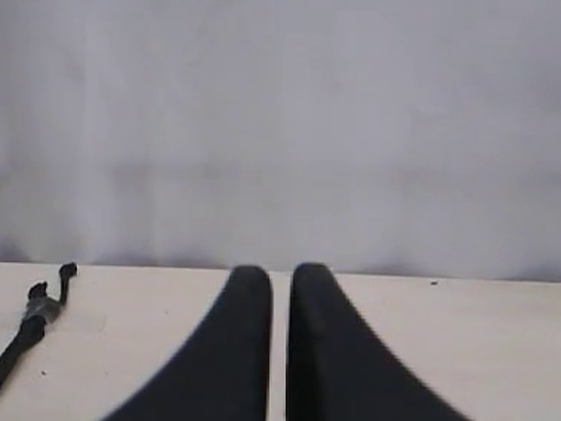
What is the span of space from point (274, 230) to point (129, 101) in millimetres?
204

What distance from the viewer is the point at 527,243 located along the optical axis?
2.579ft

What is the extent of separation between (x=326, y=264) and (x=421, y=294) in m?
0.105

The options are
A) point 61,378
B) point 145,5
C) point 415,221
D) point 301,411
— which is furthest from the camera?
point 415,221

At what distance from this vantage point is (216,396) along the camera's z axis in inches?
3.07

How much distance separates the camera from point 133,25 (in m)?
0.692

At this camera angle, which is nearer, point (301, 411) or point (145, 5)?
point (301, 411)

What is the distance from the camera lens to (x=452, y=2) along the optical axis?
67.9 cm

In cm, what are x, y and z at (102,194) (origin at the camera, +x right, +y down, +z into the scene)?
(-18.8, -1.7, 77.0)

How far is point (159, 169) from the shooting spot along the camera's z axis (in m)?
0.757

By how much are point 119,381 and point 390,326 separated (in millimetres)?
254

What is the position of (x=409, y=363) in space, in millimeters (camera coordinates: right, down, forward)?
(110, 130, 645)

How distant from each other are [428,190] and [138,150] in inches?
11.93

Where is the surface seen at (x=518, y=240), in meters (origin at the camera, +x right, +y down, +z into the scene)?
(0.250, 0.031, 0.784)

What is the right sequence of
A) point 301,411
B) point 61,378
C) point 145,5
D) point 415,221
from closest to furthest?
point 301,411 → point 61,378 → point 145,5 → point 415,221

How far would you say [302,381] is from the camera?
97 millimetres

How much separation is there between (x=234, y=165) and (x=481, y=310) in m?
0.285

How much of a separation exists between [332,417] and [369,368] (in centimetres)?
1.2

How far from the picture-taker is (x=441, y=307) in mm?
738

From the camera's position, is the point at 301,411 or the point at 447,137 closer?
the point at 301,411

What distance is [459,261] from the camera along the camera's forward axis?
79.6cm

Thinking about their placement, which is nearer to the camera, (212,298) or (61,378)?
(61,378)

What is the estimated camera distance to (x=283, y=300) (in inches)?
29.21
